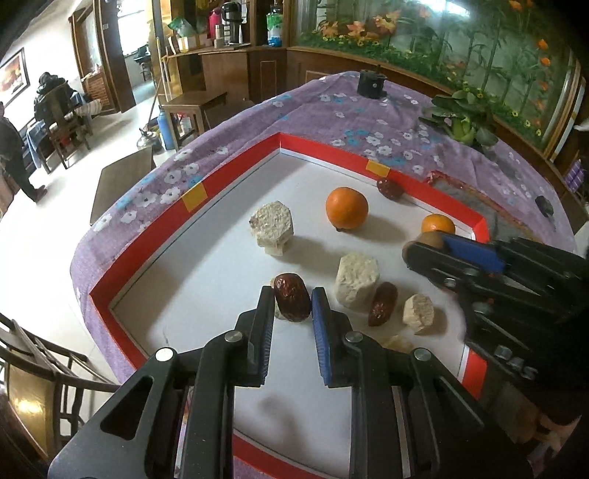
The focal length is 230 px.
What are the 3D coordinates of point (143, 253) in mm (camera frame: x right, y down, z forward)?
(-117, 10, 151)

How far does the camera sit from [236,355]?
0.238 ft

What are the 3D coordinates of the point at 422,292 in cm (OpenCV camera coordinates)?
(10.2, 4.0, 15.3)

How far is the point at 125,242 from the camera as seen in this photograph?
178 millimetres

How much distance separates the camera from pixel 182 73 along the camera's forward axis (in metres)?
1.376

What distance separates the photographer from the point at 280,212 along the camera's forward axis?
5.41 inches

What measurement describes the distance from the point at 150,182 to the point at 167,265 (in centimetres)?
12.2

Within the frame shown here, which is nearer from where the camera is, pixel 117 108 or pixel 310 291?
pixel 310 291

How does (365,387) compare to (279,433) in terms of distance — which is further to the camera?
(279,433)

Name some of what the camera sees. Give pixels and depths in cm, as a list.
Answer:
- pale chunk [356, 280]: 12.8 cm
- green plant [462, 123]: 31.2 cm
- purple flowered cloth [368, 107]: 38.8 cm
- dark red date [292, 301]: 11.7 cm
- black holder [372, 84]: 40.2 cm

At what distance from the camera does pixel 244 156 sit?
221 millimetres

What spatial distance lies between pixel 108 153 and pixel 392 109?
97.77 inches

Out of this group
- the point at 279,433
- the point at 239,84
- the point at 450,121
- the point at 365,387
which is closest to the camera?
the point at 365,387

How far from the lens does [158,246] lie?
164 millimetres

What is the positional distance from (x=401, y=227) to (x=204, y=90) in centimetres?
212.8

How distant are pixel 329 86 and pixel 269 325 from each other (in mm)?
528

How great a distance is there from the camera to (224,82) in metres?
1.236

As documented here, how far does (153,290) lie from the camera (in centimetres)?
14.7
